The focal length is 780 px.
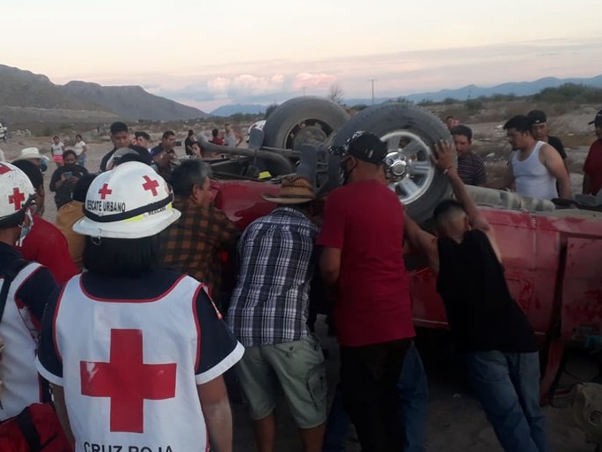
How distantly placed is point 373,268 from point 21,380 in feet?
6.01

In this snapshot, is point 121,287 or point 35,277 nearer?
point 121,287

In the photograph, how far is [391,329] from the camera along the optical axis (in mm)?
3875

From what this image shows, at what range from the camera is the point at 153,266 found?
2167mm

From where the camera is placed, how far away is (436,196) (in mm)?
4973

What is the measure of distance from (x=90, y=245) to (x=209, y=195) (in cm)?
217

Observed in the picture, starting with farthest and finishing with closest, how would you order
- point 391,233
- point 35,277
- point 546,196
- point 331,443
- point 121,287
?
point 546,196 → point 331,443 → point 391,233 → point 35,277 → point 121,287

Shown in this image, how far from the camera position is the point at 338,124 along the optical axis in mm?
6755

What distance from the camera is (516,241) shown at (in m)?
4.86

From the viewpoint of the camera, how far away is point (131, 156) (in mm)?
6900

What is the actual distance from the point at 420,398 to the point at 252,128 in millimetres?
3896

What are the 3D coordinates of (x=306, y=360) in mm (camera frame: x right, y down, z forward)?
(25, 700, 4088)

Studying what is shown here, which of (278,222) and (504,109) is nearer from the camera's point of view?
(278,222)

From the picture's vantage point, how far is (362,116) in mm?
5060

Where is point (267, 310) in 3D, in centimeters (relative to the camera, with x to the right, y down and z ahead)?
(-18, 44, 404)

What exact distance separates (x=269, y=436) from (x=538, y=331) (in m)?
1.86

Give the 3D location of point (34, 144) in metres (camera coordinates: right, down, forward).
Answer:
(-15.55, -4.79, 44.22)

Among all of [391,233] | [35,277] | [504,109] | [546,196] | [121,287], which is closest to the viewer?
[121,287]

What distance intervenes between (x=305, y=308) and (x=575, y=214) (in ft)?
7.53

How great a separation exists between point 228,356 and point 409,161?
10.1ft

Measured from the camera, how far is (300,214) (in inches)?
166

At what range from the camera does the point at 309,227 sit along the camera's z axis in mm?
4114

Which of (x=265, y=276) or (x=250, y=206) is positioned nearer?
(x=265, y=276)
